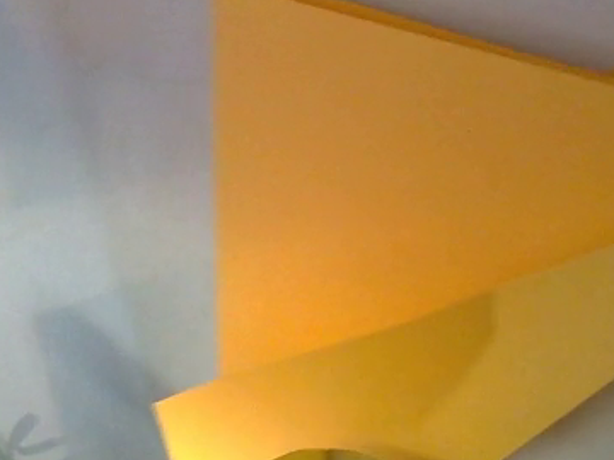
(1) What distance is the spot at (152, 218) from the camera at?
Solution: around 166 millimeters
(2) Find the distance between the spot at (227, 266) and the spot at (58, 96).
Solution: around 88 millimeters
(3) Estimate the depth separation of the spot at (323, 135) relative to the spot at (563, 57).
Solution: around 31 millimeters
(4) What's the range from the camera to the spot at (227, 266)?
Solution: around 138 millimeters
